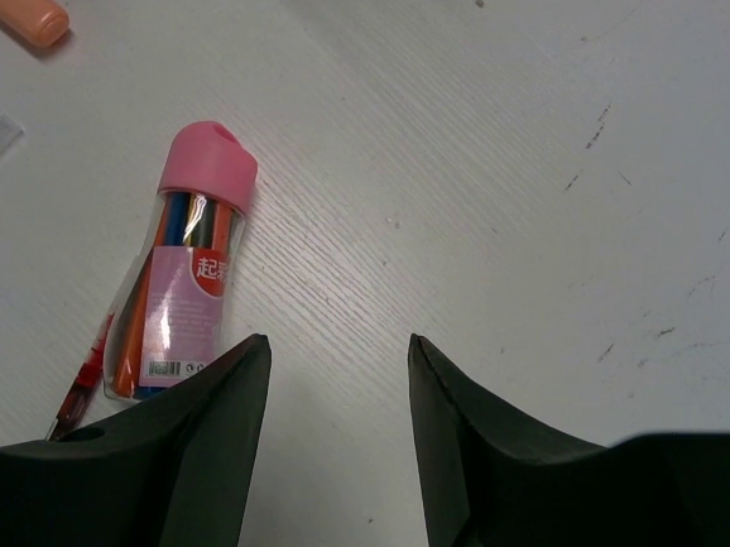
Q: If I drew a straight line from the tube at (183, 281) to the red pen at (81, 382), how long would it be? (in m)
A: 0.076 meters
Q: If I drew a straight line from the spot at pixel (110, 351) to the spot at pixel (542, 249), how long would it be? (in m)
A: 0.234 meters
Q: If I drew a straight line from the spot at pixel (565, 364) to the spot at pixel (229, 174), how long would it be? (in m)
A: 0.208 meters
